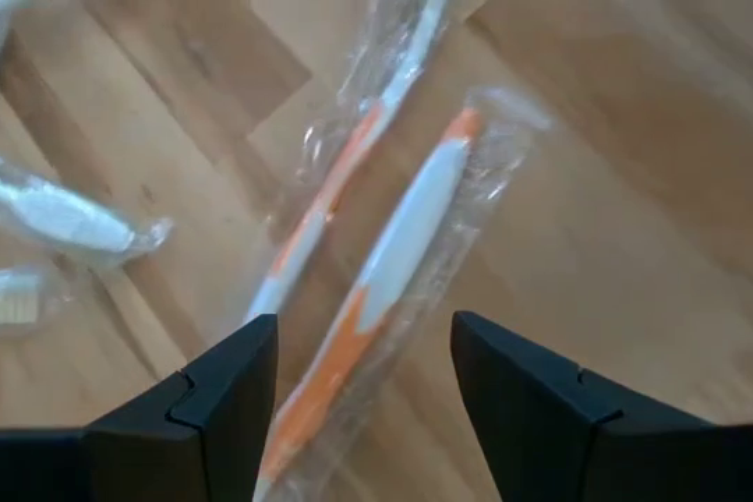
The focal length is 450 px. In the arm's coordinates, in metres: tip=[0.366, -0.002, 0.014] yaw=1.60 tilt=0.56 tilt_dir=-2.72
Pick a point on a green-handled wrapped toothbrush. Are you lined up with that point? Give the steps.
Green-handled wrapped toothbrush: pixel (0, 188)
Where the gripper would land: (381, 327)
Offset right in the image ~ -0.106 m
Offset up in the image ~ 0.039 m
Image right, in the arm's axes = (cos(yaw), sin(yaw)) = (cos(1.60), sin(1.60)) = (-0.029, 1.000)
Image up, in the arm's axes = (-sin(yaw), cos(yaw)) = (-1.000, -0.029)
Move = offset right * image right + offset up * image up = -0.106 * (-0.029, 1.000) + 0.039 * (-1.000, -0.029) = (-0.036, -0.107) m
Target = tip + move = (0.366, -0.002) + (-0.036, -0.107) = (0.330, -0.109) m
Length of the move = sqrt((-0.036)**2 + (-0.107)**2) = 0.113 m
Lined up (within 0.02 m)? 0.113 >= 0.02, so no
